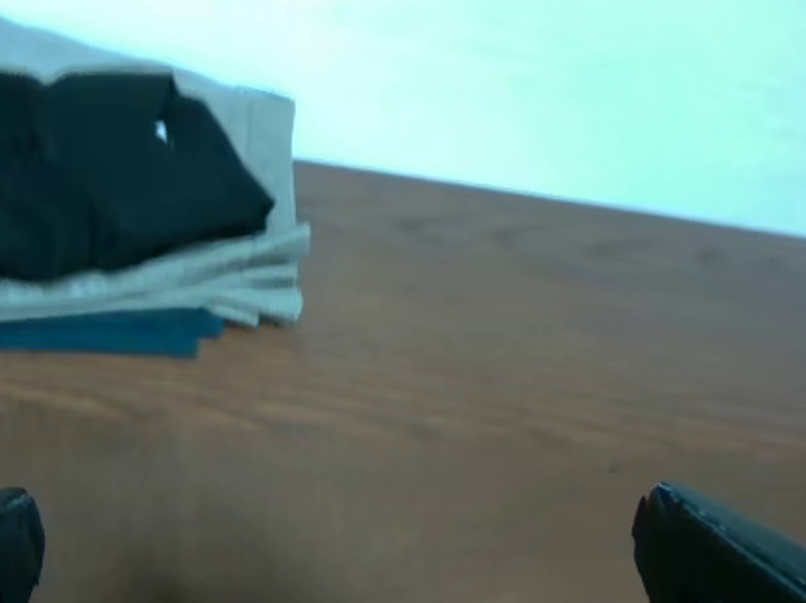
Operator: What is the forward (approach-axis) distance from the jaw tips to the navy garment at <149, 333>?
Robot: 261 mm.
Operator: Side offset from my fingertips to the navy garment at <149, 333>?
Robot: 116 mm left.
